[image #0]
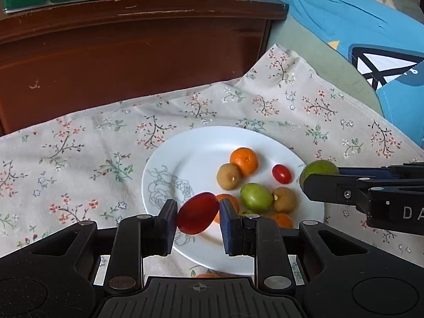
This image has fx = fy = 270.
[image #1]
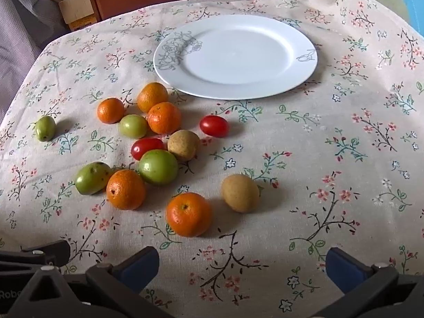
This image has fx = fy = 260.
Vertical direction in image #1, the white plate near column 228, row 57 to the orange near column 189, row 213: down.
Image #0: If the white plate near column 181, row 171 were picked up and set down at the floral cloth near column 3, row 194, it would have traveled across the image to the left.
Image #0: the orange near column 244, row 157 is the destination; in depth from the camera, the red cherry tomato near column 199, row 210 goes farther
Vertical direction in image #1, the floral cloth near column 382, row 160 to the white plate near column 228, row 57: up.
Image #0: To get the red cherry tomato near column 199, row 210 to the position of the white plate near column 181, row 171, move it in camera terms 2 cm to the left, 0 cm up and 16 cm forward.
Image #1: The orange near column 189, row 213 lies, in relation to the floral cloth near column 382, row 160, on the left side of it in the image.
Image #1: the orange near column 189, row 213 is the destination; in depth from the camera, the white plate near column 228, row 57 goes closer
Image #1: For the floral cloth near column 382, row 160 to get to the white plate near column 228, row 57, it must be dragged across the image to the left.
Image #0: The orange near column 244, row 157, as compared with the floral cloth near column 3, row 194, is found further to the right in the image.
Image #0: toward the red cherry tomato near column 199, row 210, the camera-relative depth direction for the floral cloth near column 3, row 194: closer
